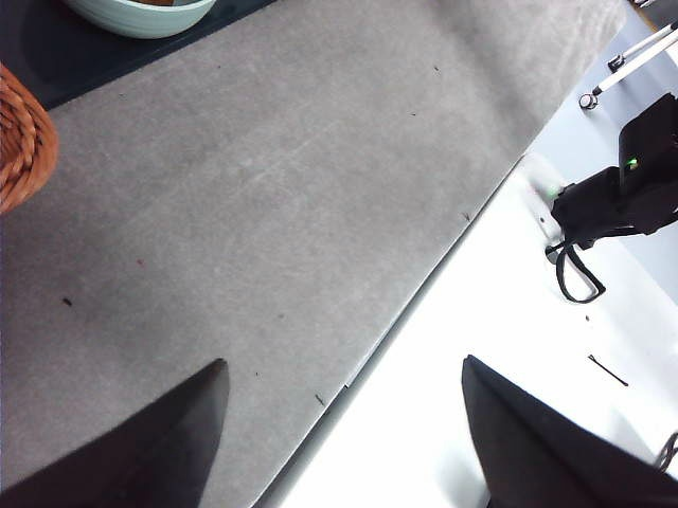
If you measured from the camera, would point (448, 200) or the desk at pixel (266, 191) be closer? the desk at pixel (266, 191)
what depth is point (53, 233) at approx. 10.5 inches
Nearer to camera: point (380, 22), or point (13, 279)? point (13, 279)
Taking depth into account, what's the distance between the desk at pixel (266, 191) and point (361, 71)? approx. 6.4 inches
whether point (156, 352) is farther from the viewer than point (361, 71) nope
